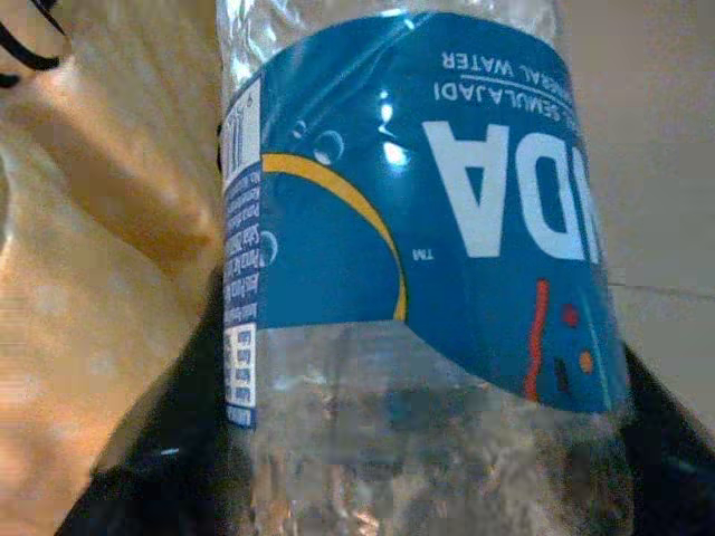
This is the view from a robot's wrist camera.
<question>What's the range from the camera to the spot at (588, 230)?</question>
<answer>approx. 0.065 meters</answer>
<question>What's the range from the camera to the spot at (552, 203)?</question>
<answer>approx. 0.062 meters</answer>
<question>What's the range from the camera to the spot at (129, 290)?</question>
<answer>approx. 0.171 meters</answer>
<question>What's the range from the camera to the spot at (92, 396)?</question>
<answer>approx. 0.156 meters</answer>
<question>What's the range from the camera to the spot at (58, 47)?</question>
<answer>approx. 0.157 meters</answer>
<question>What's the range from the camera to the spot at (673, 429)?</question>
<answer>approx. 0.060 meters</answer>
